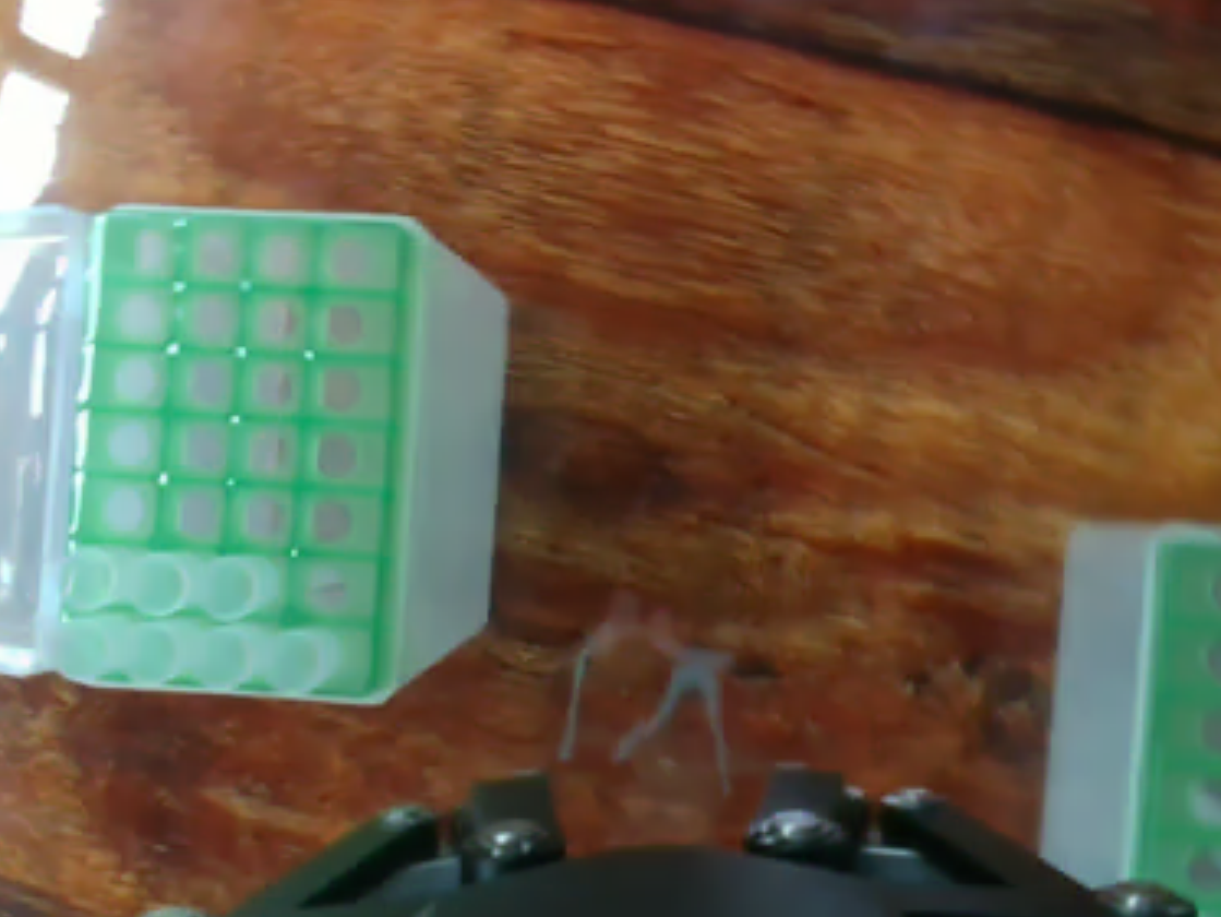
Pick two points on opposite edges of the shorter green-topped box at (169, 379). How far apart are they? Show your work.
Actual span ~ 12.1 cm
Endpoints: (150, 686), (180, 212)
Span in the image = sqrt((180 - 150)**2 + (686 - 212)**2) = 475 px
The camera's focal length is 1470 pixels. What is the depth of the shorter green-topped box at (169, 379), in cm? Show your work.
Depth = focal length * actual span / span in the image = 1470 * 12.1 / 475 = 37.4 cm
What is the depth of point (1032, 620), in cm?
49.9
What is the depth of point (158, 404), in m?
0.381
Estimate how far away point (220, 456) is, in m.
0.379
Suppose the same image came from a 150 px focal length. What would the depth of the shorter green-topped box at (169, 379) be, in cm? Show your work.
Depth = focal length * actual span / span in the image = 150 * 12.1 / 475 = 3.8 cm
